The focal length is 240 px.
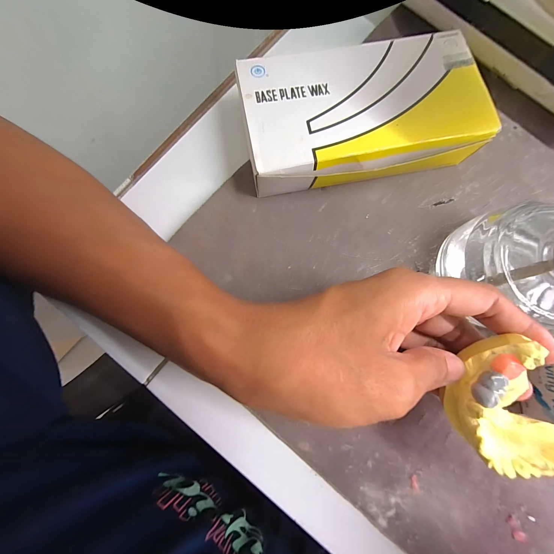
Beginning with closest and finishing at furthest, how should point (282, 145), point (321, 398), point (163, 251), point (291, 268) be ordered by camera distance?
point (321, 398) < point (163, 251) < point (282, 145) < point (291, 268)

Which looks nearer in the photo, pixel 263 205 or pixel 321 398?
pixel 321 398

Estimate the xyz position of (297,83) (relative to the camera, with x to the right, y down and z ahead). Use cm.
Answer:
(1.2, -12.0, 15.1)

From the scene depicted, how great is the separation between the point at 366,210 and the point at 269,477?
191 millimetres

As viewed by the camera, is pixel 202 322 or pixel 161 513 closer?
pixel 202 322

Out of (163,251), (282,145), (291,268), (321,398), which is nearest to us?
(321,398)

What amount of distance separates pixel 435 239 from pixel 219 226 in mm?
153

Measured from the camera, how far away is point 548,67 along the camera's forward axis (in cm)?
15.6

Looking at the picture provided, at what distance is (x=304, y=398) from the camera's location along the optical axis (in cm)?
8.7

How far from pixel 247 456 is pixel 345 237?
161 mm

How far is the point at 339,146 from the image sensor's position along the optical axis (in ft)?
0.47

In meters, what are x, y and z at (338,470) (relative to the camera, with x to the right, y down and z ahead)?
(0.038, 0.121, 0.153)

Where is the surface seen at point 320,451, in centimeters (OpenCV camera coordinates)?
(2.7, 11.0, 15.3)

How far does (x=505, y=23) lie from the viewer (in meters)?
0.16

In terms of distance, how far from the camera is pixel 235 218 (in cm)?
16.8

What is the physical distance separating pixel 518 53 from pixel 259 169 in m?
0.19

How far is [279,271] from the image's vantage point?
0.17m

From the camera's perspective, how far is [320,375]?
8.8 cm

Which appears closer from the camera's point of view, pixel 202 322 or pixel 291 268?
pixel 202 322

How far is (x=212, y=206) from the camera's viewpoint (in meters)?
0.17

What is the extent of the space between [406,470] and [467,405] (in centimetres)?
7.3

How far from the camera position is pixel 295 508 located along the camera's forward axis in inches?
6.10

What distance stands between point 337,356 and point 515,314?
3.73 inches
